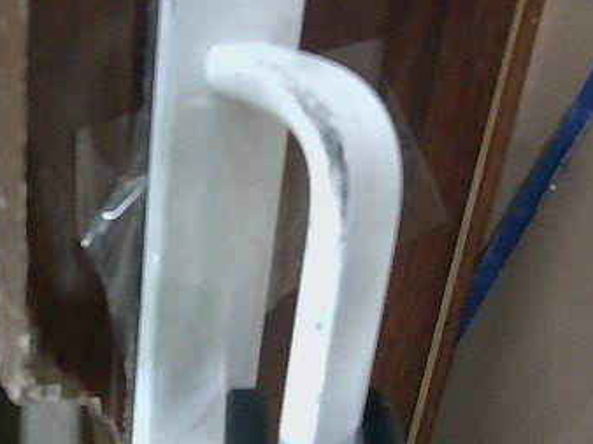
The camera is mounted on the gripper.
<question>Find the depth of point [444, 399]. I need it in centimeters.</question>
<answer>roughly 31.4 centimeters</answer>
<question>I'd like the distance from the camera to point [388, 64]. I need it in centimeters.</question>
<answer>roughly 21.3 centimeters</answer>
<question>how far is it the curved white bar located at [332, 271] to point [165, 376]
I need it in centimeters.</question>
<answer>roughly 4.0 centimeters</answer>
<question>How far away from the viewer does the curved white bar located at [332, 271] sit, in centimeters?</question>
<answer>roughly 10.8 centimeters</answer>
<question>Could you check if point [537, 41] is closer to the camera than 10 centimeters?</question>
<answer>nope</answer>
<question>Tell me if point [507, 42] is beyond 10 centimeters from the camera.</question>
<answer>yep</answer>
